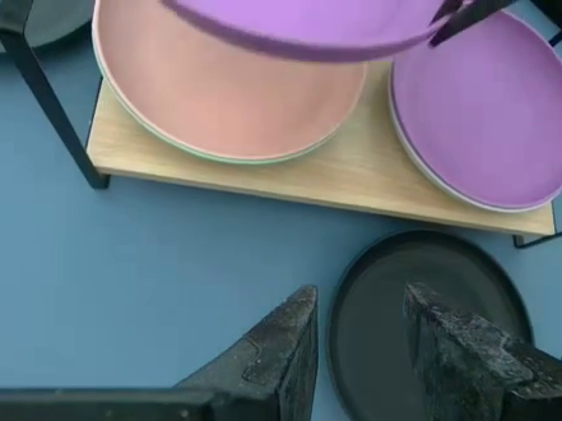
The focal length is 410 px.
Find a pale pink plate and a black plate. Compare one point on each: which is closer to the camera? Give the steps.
Pale pink plate: at (241, 106), depth ≈ 32.0 cm
Black plate: at (428, 257), depth ≈ 38.7 cm
Depths: 32.0 < 38.7
Closer to the camera: pale pink plate
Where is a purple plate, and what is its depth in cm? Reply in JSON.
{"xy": [486, 93], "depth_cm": 39.2}
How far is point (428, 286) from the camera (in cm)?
38.5
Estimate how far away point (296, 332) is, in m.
0.077
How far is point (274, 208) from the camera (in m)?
0.364
